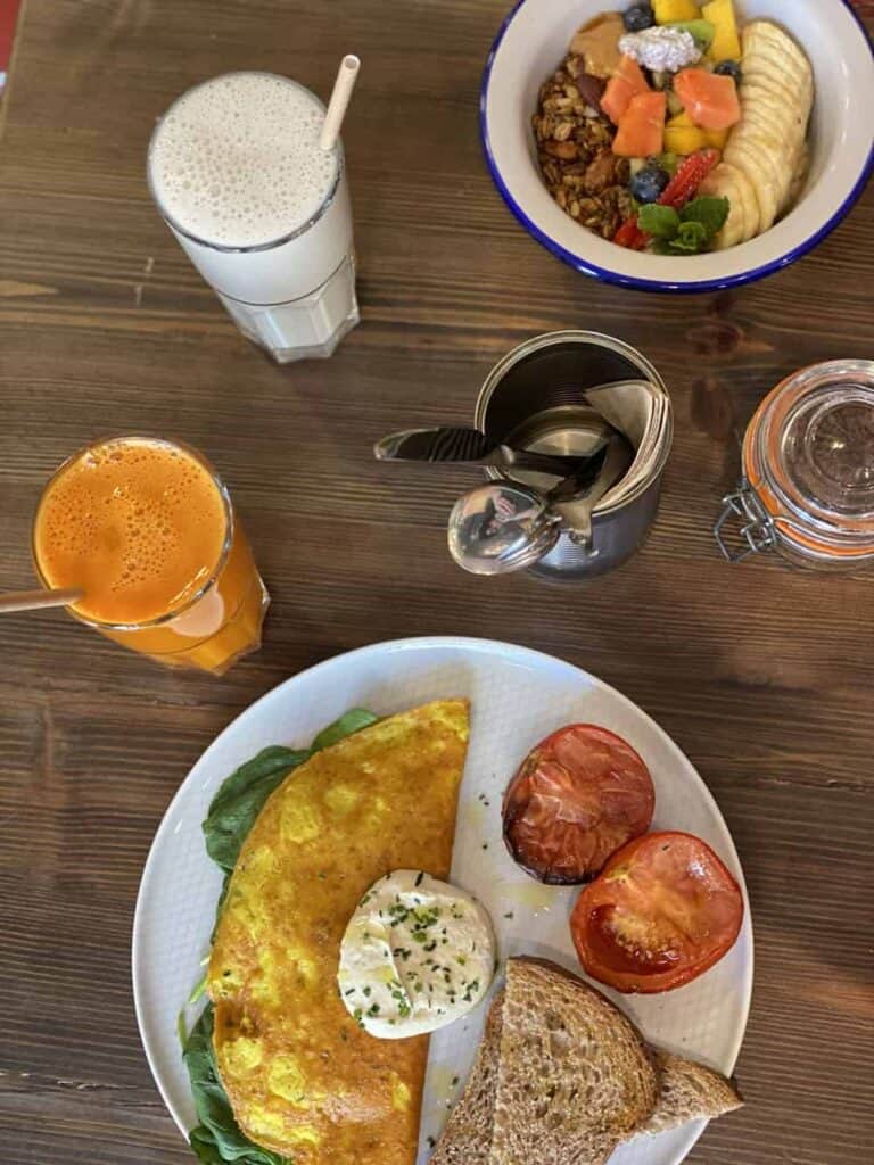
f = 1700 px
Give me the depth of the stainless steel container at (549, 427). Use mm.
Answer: It's about 755 millimetres away.
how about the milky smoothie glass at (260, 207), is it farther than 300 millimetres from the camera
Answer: yep
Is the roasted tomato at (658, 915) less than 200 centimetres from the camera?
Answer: yep
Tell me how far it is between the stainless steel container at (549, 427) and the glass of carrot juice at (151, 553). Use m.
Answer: Just about 0.183 metres.
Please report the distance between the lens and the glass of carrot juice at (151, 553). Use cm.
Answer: Looks like 71.7 centimetres.
